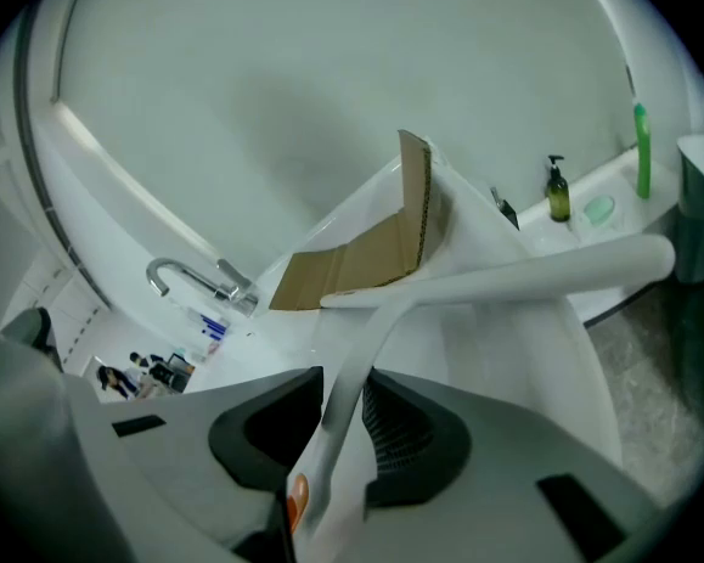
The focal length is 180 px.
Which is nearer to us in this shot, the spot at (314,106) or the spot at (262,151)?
spot at (314,106)
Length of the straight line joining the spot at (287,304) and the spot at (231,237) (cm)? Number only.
50.6
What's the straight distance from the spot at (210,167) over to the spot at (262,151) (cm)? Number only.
18.2
